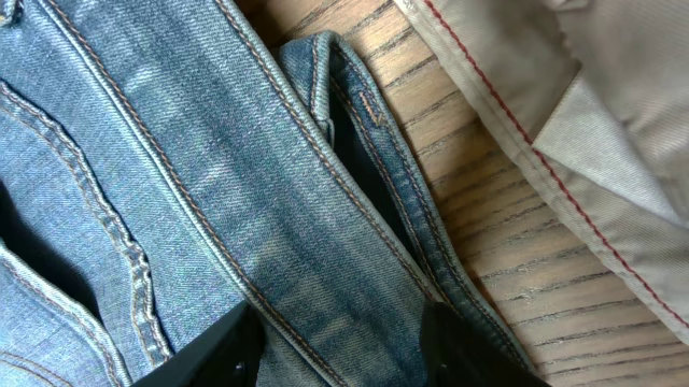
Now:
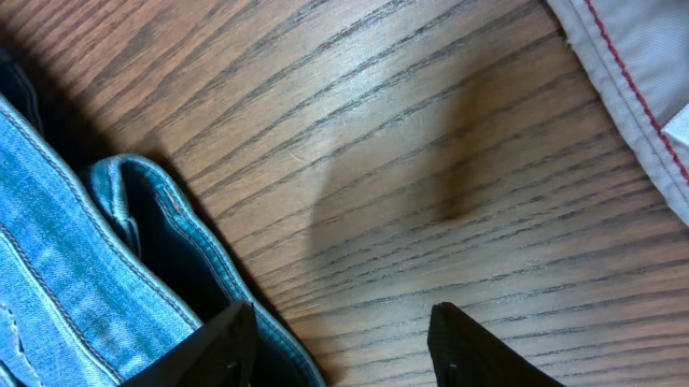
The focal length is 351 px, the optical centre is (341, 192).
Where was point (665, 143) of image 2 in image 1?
[541, 158]
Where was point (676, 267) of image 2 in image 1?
[584, 281]
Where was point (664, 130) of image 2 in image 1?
[535, 144]
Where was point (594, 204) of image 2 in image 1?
[496, 221]
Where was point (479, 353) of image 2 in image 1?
on the gripper
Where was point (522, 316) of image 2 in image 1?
hidden
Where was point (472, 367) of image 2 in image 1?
on the gripper
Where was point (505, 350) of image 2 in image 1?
on the gripper
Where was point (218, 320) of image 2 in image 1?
on the gripper
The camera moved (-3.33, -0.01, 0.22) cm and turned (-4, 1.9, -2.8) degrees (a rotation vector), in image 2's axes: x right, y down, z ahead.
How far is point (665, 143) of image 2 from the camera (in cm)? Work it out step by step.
In image 1: (541, 158)
Lens distortion: small
Without the rotation = (541, 158) rotated by (4, -1.9, 2.8) degrees = (529, 143)
Disparity in x = 529 - 665 = -136 px
Pixels from centre = 529 - 341 = 188 px
Depth = (focal length · move right - pixels from centre · move ahead) / disparity = (351 · (-3.33) - 188 · 0.22) / (-136) = (-1168.83 - 41.36) / (-136) = -1210.19 / (-136) = 8.9 cm
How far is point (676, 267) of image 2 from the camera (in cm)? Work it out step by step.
In image 1: (584, 281)
Lens distortion: small
Without the rotation = (584, 281) rotated by (4, -1.9, 2.8) degrees = (560, 265)
Disparity in x = 560 - 676 = -116 px
Pixels from centre = 560 - 341 = 219 px
Depth = (focal length · move right - pixels from centre · move ahead) / disparity = (351 · (-3.33) - 219 · 0.22) / (-116) = (-1168.83 - 48.18) / (-116) = -1217.01 / (-116) = 10.5 cm
